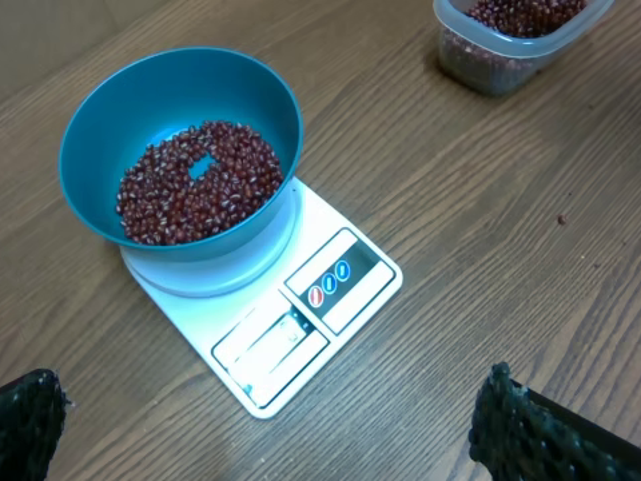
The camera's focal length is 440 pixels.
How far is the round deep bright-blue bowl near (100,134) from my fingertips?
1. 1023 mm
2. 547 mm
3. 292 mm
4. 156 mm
3

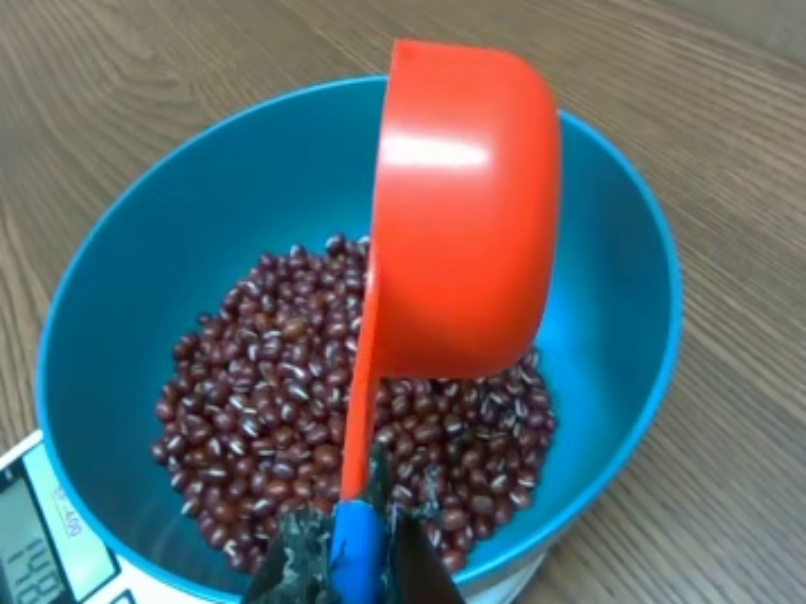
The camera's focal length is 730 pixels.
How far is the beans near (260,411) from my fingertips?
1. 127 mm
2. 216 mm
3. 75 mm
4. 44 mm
1

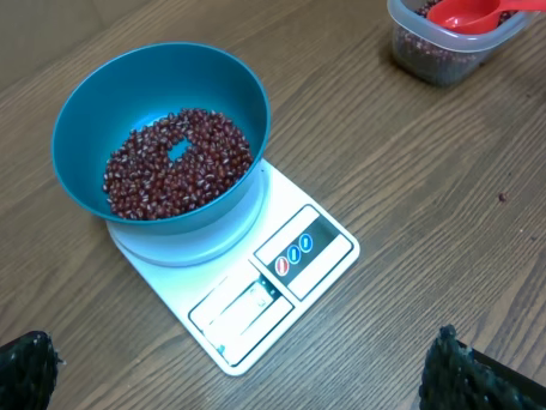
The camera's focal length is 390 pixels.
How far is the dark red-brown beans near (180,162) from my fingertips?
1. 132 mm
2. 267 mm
2

